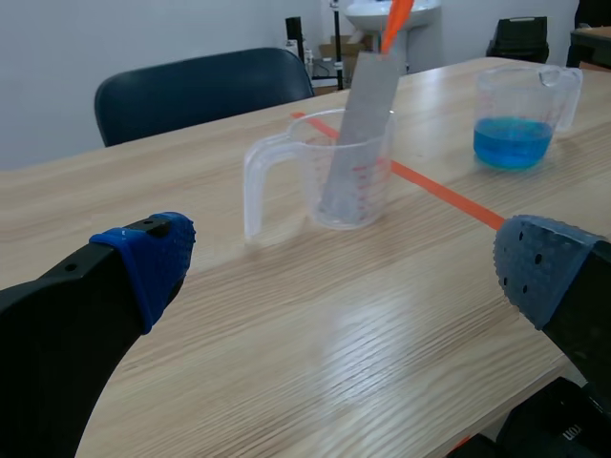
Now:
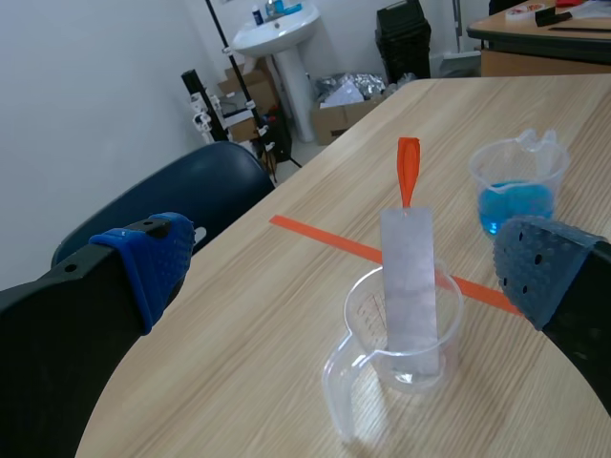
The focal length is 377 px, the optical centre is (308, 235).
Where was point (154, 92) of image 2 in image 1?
[256, 24]
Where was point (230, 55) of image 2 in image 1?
[336, 11]
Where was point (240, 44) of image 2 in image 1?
[353, 12]
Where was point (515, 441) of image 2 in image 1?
[391, 276]
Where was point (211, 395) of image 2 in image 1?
[167, 195]
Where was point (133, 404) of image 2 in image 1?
[106, 186]
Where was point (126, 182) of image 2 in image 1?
hidden
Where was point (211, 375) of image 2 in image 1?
[175, 185]
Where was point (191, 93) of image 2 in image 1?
[289, 37]
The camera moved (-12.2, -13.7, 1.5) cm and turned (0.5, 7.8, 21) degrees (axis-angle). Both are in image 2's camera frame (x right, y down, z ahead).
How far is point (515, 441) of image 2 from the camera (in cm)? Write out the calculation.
Same point in image 1: (391, 276)
Lens distortion: small
Without the rotation = (391, 276) rotated by (-0.5, -7.8, -21) degrees = (349, 256)
Shift in y = 256 − 441 = -185 px
Pixels from centre = 256 − 235 = 21 px
Depth = (focal length × move down − pixels from centre × move ahead) ÷ shift = (377 × (-13.7) − 21 × 1.5) ÷ (-185) = (-5164.9 − 31.5) ÷ (-185) = -5196.4 ÷ (-185) = 28.1 cm
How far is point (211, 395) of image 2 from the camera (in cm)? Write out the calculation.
Same point in image 1: (167, 195)
Lens distortion: small
Without the rotation = (167, 195) rotated by (-0.5, -7.8, -21) degrees = (101, 262)
Shift in y = 262 − 395 = -133 px
Pixels from centre = 262 − 235 = 27 px
Depth = (focal length × move down − pixels from centre × move ahead) ÷ shift = (377 × (-13.7) − 27 × 1.5) ÷ (-133) = (-5164.9 − 40.5) ÷ (-133) = -5205.4 ÷ (-133) = 39.1 cm
